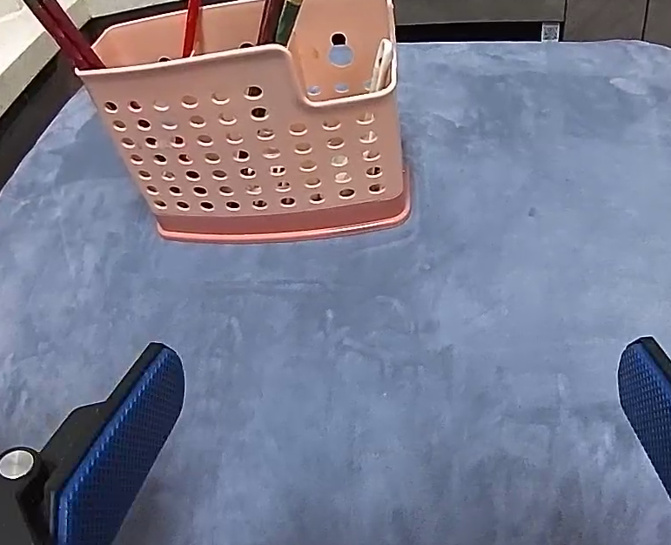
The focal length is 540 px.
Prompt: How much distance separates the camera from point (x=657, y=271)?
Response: Its depth is about 29 cm.

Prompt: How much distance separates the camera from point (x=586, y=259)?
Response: Its depth is about 31 cm.

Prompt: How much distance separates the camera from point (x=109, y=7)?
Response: Its depth is about 65 cm.

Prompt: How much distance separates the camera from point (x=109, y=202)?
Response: Its depth is about 42 cm.

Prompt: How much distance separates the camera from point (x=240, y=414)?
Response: Its depth is about 29 cm.

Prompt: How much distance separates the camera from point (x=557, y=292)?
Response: Its depth is about 30 cm.

